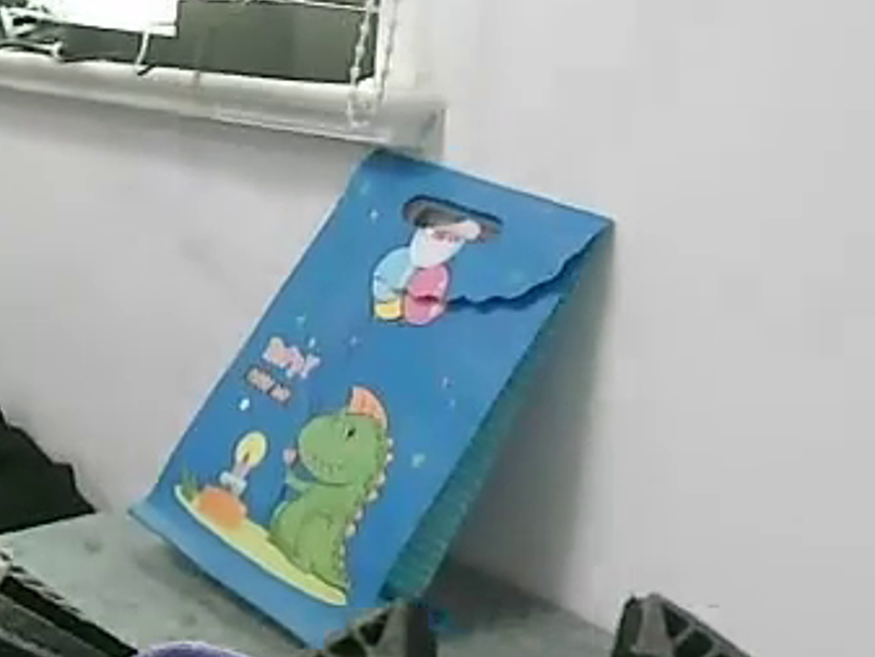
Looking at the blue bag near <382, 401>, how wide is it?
25.1 cm
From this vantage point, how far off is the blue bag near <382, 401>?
59.2 cm
